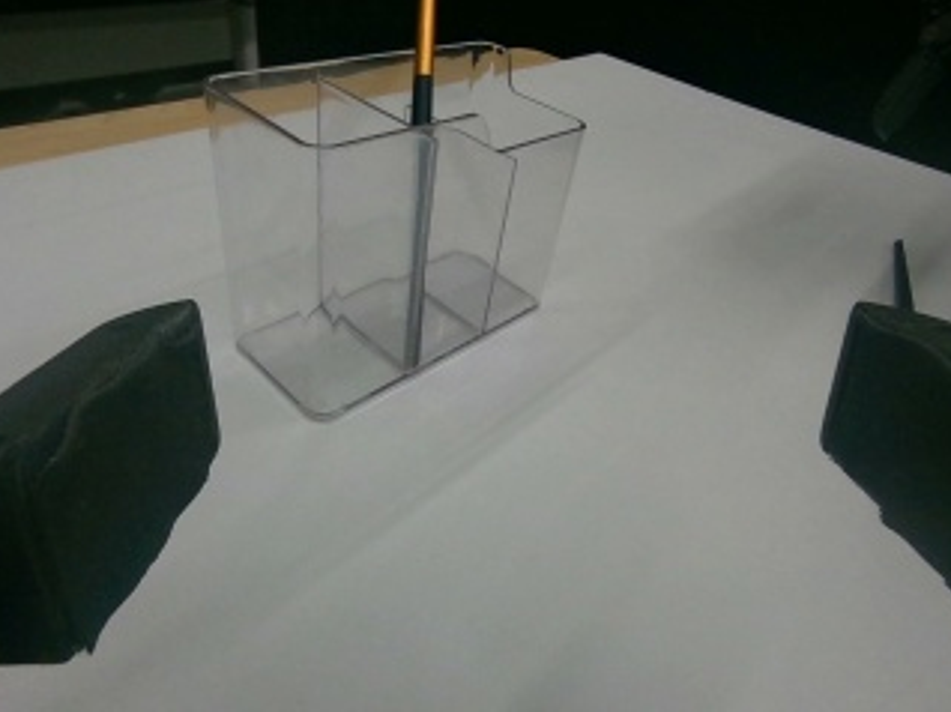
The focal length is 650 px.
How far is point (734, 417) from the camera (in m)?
0.262
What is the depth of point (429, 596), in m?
0.183
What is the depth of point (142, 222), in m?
0.315
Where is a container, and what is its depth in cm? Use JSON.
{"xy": [396, 219], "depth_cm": 20.0}
